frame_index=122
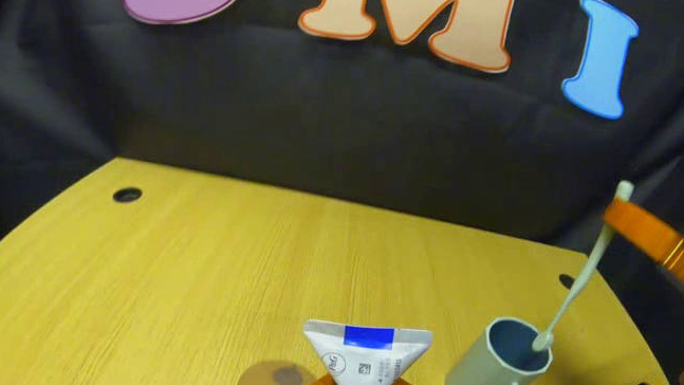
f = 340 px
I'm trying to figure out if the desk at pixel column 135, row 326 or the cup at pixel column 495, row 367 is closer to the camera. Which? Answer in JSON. {"result": "cup"}
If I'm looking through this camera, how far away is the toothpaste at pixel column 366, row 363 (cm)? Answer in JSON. {"result_cm": 10.6}
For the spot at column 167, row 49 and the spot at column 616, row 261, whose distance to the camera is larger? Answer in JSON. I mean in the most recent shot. {"result": "spot at column 616, row 261"}
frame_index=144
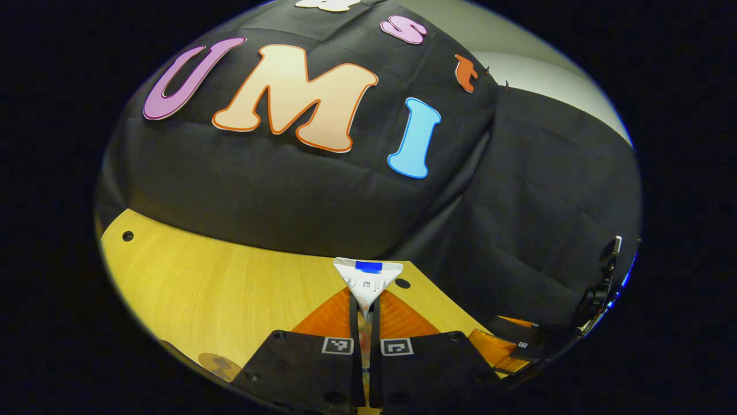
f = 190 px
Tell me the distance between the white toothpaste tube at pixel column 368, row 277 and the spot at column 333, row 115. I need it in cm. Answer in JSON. {"result_cm": 42.7}
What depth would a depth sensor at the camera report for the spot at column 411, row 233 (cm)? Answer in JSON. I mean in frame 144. {"result_cm": 66.2}
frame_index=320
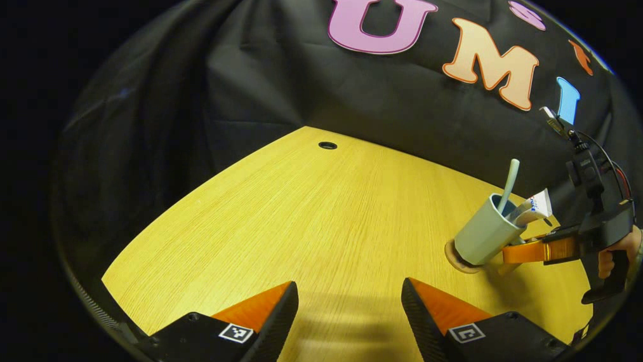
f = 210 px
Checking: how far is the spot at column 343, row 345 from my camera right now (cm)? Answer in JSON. {"result_cm": 14.4}
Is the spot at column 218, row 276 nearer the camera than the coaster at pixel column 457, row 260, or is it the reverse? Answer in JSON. {"result": "spot at column 218, row 276"}
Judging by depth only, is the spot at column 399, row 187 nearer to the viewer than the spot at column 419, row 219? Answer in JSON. {"result": false}
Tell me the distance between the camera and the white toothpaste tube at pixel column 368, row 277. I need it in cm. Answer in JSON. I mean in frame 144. {"result_cm": 12.0}
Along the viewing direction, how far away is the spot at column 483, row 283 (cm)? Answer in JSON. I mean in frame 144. {"result_cm": 56.3}
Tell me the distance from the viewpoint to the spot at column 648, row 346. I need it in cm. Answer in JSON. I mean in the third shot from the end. {"result_cm": 37.1}
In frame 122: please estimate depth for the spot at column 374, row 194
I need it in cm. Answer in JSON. {"result_cm": 61.8}
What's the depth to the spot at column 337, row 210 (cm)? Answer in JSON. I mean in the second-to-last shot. {"result_cm": 49.5}
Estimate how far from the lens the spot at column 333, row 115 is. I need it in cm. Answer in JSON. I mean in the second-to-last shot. {"result_cm": 38.8}
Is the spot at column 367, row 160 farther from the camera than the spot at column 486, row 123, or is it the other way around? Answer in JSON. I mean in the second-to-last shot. {"result": "spot at column 486, row 123"}
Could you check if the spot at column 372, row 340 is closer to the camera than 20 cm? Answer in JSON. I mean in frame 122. {"result": true}
